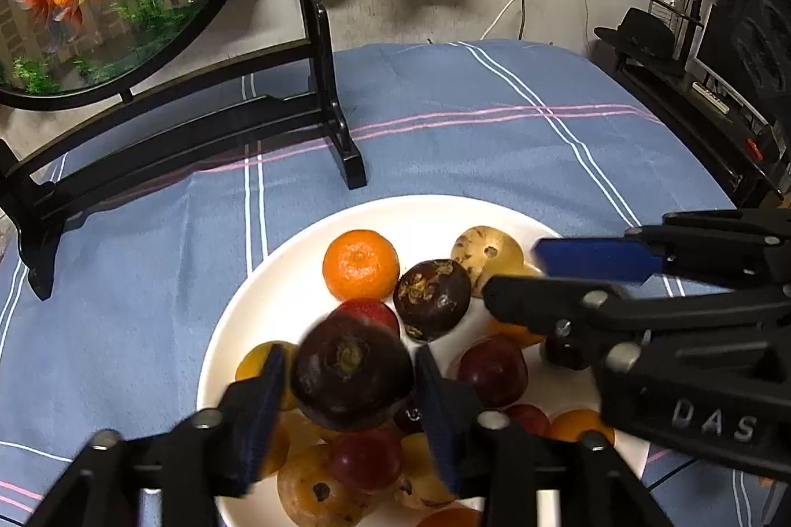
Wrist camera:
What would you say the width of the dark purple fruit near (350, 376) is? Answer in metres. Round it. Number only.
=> 0.04
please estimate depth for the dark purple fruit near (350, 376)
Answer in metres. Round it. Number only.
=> 0.10
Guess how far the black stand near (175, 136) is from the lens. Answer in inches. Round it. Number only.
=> 11
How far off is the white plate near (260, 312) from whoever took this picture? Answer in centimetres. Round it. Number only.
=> 21
